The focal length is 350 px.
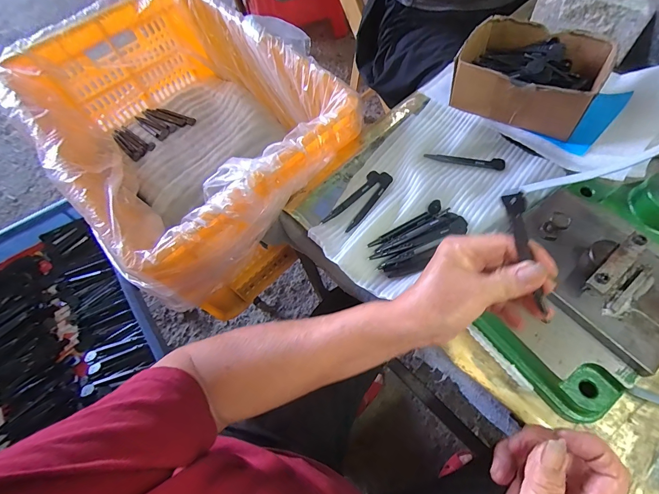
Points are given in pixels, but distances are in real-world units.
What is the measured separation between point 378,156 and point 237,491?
369 mm

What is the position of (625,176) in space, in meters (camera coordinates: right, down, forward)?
(0.311, -0.075, 0.348)

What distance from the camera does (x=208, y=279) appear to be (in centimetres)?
44.0

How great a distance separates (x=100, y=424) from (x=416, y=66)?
2.356 feet

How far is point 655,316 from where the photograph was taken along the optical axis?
278mm

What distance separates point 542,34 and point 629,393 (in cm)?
42.3

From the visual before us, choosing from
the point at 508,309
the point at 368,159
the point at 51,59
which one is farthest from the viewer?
the point at 51,59

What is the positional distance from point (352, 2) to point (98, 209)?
0.717 m

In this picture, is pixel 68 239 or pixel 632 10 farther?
pixel 68 239

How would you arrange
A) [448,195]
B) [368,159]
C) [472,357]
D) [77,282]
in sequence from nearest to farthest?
[472,357] < [448,195] < [368,159] < [77,282]

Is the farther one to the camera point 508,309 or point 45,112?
point 45,112

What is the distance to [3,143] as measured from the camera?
1112mm

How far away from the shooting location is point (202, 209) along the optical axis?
0.388 meters

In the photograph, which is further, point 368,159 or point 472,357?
point 368,159

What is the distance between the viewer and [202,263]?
1.364 feet

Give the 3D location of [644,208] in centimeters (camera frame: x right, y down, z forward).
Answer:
(31.2, -3.8, 32.9)

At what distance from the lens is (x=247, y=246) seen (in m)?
0.426

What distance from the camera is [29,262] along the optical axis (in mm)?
648

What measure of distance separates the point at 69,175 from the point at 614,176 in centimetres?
61.3

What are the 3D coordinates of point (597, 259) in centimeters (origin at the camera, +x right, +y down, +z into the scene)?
(22.8, 1.0, 28.6)

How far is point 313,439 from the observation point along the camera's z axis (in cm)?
45.5

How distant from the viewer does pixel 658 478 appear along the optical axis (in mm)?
271

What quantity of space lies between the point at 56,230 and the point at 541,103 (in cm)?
79.4
